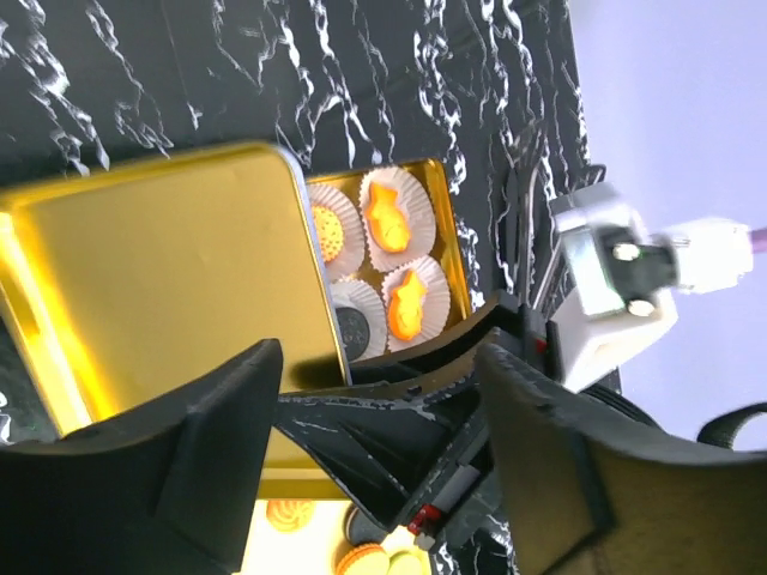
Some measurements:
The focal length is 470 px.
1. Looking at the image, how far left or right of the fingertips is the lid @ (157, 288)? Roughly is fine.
Left 11 cm
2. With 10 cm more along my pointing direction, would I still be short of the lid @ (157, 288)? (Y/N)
N
